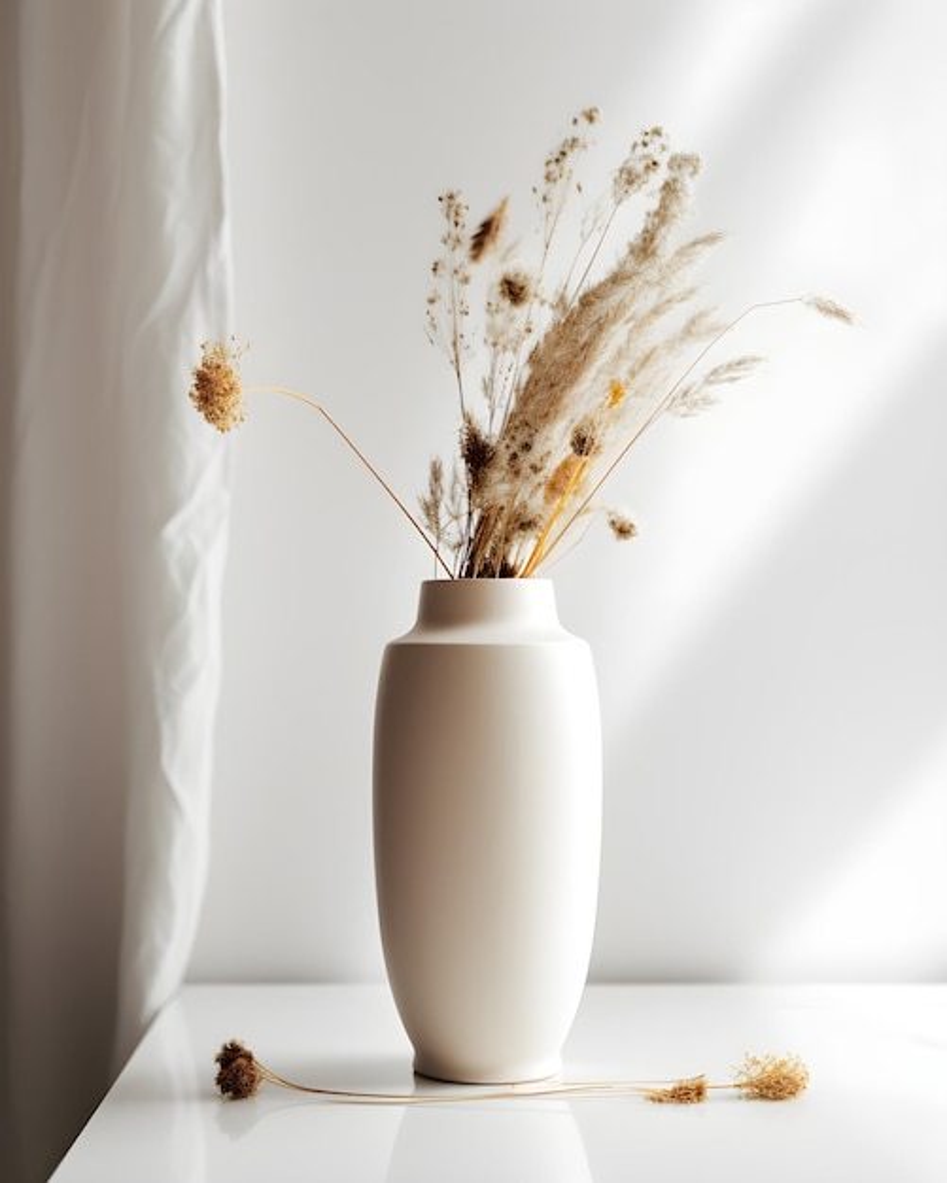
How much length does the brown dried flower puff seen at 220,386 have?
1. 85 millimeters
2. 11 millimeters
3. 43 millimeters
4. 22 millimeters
3
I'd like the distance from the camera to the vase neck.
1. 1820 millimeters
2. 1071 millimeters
2
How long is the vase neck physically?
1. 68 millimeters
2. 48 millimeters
1
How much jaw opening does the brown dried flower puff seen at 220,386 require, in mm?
24 millimeters.
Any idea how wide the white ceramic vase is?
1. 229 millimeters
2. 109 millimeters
2
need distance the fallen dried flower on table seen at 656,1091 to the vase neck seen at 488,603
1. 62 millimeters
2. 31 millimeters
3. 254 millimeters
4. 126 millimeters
3
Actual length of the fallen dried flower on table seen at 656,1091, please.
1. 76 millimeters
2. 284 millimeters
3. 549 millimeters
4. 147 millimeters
2
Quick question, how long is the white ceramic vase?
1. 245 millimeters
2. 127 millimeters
1
